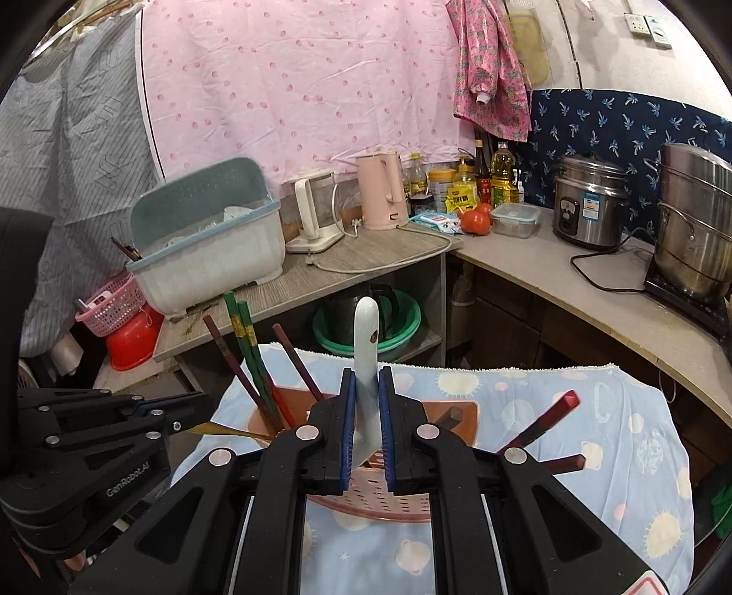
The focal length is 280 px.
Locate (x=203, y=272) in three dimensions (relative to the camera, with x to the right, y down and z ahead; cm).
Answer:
(-37.1, -8.0, 56.1)

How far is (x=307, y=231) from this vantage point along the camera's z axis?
2.469ft

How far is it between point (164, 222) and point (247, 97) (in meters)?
0.435

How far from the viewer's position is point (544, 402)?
0.310 meters

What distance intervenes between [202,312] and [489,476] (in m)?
0.680

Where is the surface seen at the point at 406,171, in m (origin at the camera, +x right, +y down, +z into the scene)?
(0.144, -0.514, 0.976)

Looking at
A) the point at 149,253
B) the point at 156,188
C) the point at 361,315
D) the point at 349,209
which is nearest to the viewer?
the point at 361,315

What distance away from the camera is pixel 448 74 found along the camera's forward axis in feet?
2.744

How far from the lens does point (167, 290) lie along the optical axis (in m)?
0.532

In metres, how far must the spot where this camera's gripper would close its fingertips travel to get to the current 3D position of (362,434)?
0.023

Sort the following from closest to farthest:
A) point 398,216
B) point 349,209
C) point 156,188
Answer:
point 156,188 < point 398,216 < point 349,209

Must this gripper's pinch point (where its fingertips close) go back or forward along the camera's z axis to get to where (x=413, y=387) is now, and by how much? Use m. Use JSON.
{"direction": "forward", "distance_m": 0.266}

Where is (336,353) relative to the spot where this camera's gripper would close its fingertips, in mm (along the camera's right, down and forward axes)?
(-91, 92, 668)

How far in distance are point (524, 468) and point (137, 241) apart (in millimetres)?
841

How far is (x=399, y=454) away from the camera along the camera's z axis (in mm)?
73

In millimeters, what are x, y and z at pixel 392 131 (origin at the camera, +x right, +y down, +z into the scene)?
(89, -640, 884)

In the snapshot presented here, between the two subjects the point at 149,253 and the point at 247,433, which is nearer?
the point at 247,433

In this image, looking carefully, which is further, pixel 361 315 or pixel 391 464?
pixel 361 315

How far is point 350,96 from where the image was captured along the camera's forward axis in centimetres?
75.2

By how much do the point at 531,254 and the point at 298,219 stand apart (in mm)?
677

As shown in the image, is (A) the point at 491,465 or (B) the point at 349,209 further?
(B) the point at 349,209

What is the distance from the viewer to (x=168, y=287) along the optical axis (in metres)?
0.530

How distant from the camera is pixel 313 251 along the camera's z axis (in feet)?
2.514

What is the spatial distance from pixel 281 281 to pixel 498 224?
2.139 ft

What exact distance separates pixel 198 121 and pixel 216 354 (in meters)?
0.684

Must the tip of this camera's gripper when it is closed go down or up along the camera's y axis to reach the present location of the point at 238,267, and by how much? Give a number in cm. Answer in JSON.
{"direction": "up", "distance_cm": 13.0}

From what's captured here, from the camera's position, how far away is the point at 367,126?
0.834 meters
